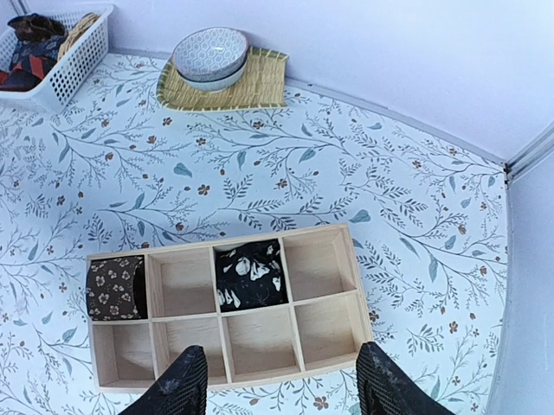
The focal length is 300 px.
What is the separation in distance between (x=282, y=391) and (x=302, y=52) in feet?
1.623

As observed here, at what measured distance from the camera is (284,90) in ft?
1.449

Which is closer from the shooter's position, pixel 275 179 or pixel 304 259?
pixel 304 259

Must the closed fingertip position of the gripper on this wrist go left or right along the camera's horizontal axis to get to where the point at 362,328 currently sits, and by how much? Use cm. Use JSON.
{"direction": "right", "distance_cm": 9.0}

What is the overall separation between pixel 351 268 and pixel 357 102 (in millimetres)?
301

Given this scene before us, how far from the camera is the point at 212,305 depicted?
0.332 metres

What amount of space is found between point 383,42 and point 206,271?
408 millimetres

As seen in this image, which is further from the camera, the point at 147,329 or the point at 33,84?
the point at 33,84

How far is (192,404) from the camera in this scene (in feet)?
0.245

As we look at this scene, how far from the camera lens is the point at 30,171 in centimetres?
38.7

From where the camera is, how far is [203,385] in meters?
0.087

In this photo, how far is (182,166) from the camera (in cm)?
40.6

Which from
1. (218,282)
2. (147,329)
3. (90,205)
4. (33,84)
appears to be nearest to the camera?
(218,282)

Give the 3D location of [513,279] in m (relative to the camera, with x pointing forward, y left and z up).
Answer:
(0.369, -0.387, -0.122)

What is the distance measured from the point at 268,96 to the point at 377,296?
329 mm

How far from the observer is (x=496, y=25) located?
27.2 centimetres

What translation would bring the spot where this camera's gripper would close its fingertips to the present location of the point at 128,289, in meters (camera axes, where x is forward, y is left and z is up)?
(0.172, 0.153, -0.032)

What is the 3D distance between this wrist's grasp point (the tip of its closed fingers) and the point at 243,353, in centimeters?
25.5

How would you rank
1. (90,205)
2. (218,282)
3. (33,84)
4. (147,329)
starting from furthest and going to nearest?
(33,84) > (90,205) > (147,329) > (218,282)

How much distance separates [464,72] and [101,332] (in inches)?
24.06

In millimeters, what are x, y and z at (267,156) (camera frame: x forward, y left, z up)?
(420, 17, 71)

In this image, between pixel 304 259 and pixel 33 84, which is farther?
pixel 33 84

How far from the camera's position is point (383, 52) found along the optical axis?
39.4 centimetres

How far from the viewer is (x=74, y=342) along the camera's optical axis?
296 mm

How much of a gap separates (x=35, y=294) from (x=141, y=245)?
0.628 ft

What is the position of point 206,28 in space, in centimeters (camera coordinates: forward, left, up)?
(44.6, 12.7, 31.3)

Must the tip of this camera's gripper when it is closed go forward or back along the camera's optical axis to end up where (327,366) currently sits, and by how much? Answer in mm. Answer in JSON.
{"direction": "forward", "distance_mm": 177}
